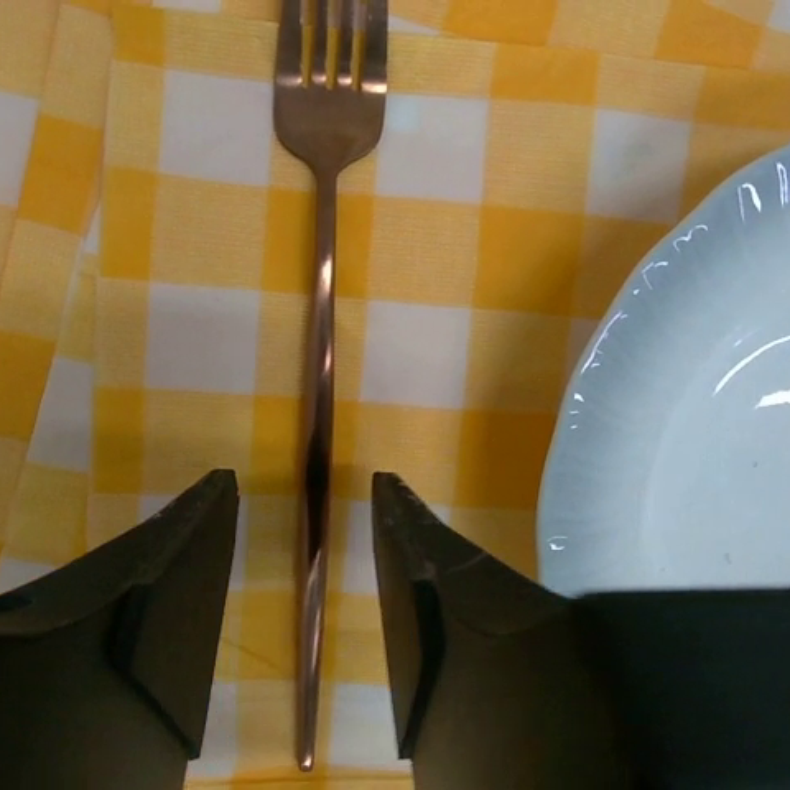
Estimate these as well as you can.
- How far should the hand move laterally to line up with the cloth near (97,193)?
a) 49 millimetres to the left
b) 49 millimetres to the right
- a
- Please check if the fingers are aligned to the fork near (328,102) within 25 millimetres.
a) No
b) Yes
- a
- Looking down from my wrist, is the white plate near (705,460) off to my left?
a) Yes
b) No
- b
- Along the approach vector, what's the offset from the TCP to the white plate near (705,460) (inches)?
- 0.3 inches.
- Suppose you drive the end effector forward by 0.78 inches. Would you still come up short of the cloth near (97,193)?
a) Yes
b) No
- a
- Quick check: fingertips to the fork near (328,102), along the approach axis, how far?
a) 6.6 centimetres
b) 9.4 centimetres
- a
